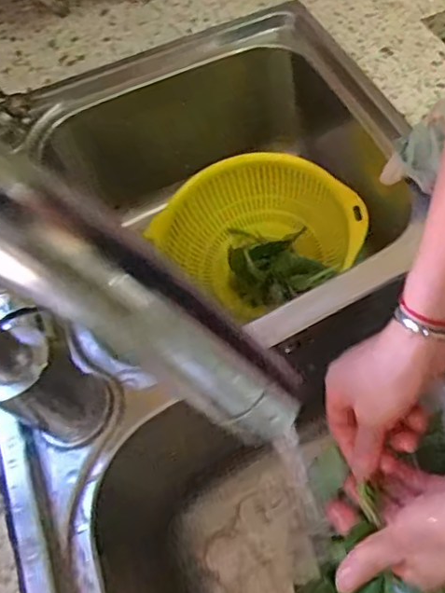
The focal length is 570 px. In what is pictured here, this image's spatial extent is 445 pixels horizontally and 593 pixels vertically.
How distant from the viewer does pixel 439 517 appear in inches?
15.10

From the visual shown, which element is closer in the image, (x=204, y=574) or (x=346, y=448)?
(x=346, y=448)

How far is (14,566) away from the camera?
43.4 centimetres

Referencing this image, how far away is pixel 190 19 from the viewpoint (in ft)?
2.07

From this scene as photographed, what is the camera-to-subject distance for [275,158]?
0.66 meters

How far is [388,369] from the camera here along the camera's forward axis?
1.314 feet

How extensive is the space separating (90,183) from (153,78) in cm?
14.4

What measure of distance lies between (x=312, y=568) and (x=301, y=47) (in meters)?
0.50

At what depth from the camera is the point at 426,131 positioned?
456 millimetres

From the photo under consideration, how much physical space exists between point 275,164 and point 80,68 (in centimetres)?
23.8

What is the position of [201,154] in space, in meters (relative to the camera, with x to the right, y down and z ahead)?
(-0.027, -0.183, 0.722)

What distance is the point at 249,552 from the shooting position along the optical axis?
0.60 metres

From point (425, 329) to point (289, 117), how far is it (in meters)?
0.42

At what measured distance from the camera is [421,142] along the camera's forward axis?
1.508ft

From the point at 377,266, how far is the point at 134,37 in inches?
15.17

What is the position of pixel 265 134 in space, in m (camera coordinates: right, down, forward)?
(0.054, -0.212, 0.724)

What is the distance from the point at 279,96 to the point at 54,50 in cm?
26.1

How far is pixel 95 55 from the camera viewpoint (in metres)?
0.63

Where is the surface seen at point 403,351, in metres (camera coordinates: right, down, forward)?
(0.123, 0.034, 0.393)

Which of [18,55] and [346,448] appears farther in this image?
[18,55]
